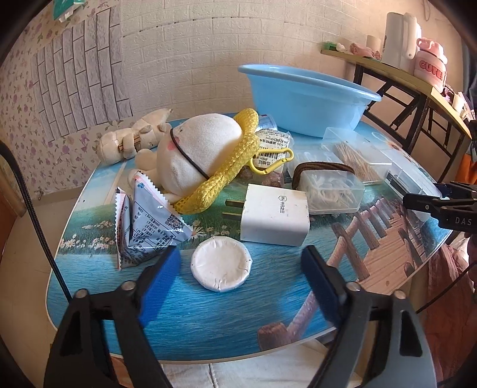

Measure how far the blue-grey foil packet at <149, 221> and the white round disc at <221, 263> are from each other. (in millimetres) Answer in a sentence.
Measured in 3D, the distance from the blue-grey foil packet at <149, 221> to the white round disc at <221, 263> is 56 millimeters.
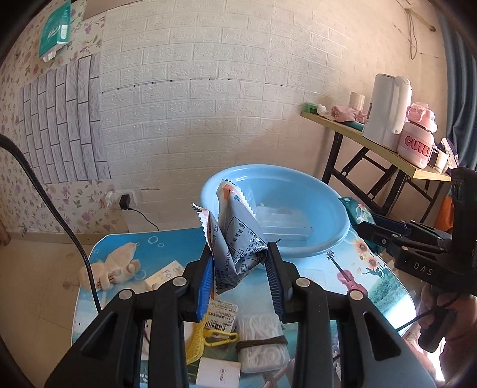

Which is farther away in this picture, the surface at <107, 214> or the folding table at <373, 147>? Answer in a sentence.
Comparing the folding table at <373, 147> and the surface at <107, 214>, the more distant object is the surface at <107, 214>.
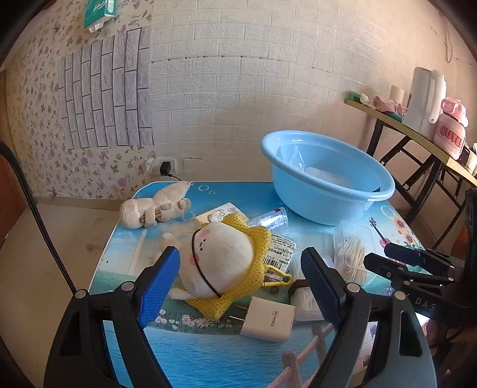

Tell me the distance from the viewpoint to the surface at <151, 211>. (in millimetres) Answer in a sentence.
Along the camera's viewing axis, the surface at <151, 211> is 231 millimeters out.
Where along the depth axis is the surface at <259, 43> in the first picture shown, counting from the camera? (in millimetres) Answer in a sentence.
The camera sees the surface at <259, 43> in the first picture shown at a depth of 551 millimeters.
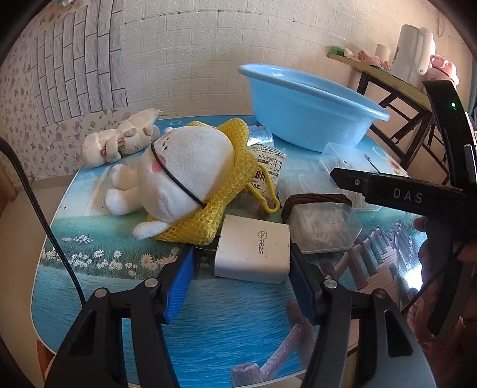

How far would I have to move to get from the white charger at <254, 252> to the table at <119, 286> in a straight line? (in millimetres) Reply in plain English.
Straight-line distance, the white charger at <254, 252> to the table at <119, 286>: 100 millimeters.
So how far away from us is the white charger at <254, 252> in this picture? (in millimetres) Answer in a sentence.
The camera sees the white charger at <254, 252> at a depth of 103 millimeters.
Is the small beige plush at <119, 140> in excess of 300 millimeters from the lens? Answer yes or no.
No
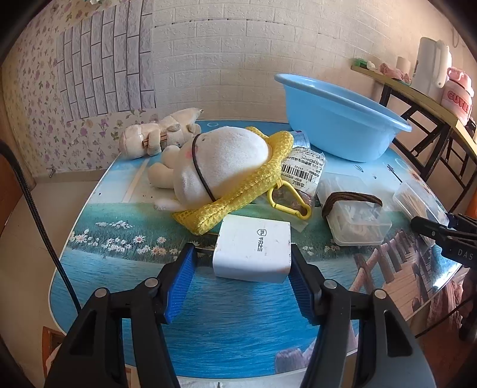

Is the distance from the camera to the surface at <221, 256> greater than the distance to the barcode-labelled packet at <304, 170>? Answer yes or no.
No
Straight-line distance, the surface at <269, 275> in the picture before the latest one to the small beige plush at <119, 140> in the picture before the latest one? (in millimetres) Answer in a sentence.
The Euclidean distance from the surface at <269, 275> in the picture before the latest one to the small beige plush at <119, 140> in the picture before the latest one measures 210 millimeters.
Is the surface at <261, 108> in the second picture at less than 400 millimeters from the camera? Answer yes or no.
No
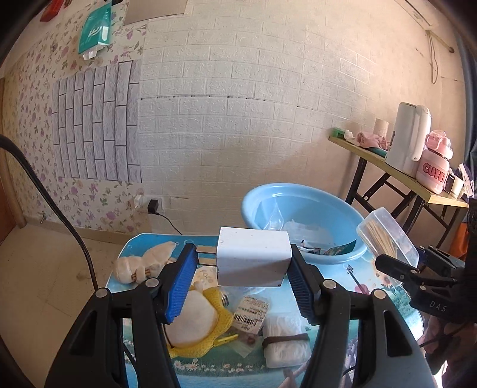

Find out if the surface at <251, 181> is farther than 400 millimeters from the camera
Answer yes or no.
Yes
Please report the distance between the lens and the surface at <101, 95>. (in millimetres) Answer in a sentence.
From the look of it, the surface at <101, 95> is 560 millimeters from the camera.
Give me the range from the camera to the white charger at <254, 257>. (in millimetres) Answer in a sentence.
The distance between the lens and the white charger at <254, 257> is 100 millimeters.
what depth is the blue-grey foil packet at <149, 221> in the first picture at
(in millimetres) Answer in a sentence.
The photo places the blue-grey foil packet at <149, 221> in the first picture at a depth of 113 millimeters.
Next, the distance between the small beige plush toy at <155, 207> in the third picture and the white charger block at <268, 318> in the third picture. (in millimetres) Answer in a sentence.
The vector from the small beige plush toy at <155, 207> in the third picture to the white charger block at <268, 318> in the third picture has a length of 199 millimeters.
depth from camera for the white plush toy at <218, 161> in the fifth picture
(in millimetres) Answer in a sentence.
The white plush toy at <218, 161> in the fifth picture lies at roughly 119 millimeters from the camera.
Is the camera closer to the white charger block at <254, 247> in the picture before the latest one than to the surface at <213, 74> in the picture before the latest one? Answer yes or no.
Yes
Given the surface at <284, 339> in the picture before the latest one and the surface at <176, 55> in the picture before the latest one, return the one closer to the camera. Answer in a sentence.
For the surface at <284, 339> in the picture before the latest one versus the surface at <176, 55> in the picture before the latest one, closer to the camera is the surface at <284, 339> in the picture before the latest one.
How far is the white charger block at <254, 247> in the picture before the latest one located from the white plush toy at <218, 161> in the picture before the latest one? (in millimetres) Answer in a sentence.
The estimated distance from the white plush toy at <218, 161> in the picture before the latest one to the white charger block at <254, 247> in the picture before the latest one is 60 millimeters.
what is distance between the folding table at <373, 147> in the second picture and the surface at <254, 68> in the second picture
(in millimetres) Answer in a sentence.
The segment joining the folding table at <373, 147> in the second picture and the surface at <254, 68> in the second picture has a length of 524 millimeters.
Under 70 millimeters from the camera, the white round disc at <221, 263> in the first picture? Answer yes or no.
No
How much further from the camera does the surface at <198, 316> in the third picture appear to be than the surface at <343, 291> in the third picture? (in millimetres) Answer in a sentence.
From the camera, the surface at <198, 316> in the third picture is more distant than the surface at <343, 291> in the third picture by 91 millimeters.
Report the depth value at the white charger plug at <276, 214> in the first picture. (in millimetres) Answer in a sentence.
The camera is separated from the white charger plug at <276, 214> in the first picture by 115 millimeters.
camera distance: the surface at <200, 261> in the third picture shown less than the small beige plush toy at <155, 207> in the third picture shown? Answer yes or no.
Yes
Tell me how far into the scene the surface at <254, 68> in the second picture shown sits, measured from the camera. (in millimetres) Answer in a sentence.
The distance between the lens and the surface at <254, 68> in the second picture shown is 589 millimeters.
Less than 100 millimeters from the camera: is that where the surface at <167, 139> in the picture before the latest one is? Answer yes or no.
No
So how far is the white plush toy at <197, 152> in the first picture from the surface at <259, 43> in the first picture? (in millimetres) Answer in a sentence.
The distance separating the white plush toy at <197, 152> in the first picture and the surface at <259, 43> in the first picture is roughly 757 millimeters.
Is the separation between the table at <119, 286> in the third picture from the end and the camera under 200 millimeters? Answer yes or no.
Yes
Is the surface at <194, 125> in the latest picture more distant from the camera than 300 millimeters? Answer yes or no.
Yes
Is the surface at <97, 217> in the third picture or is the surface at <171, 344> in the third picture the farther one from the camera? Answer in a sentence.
Of the surface at <97, 217> in the third picture and the surface at <171, 344> in the third picture, the more distant from the viewpoint is the surface at <97, 217> in the third picture.
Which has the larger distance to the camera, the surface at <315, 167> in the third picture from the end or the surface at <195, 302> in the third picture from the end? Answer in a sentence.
Of the two, the surface at <315, 167> in the third picture from the end and the surface at <195, 302> in the third picture from the end, the farther is the surface at <315, 167> in the third picture from the end.
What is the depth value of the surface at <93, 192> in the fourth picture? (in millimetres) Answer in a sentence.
Along the camera's viewing axis, the surface at <93, 192> in the fourth picture is 158 millimeters out.
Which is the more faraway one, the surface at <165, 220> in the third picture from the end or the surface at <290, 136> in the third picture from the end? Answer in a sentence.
Of the surface at <165, 220> in the third picture from the end and the surface at <290, 136> in the third picture from the end, the more distant from the viewpoint is the surface at <290, 136> in the third picture from the end.
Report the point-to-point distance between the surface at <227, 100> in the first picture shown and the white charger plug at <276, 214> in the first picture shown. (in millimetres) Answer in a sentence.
The direct distance between the surface at <227, 100> in the first picture shown and the white charger plug at <276, 214> in the first picture shown works out to 769 millimeters.
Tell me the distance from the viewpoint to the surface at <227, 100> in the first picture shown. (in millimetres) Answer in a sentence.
From the lens, the surface at <227, 100> in the first picture shown is about 733 millimeters away.
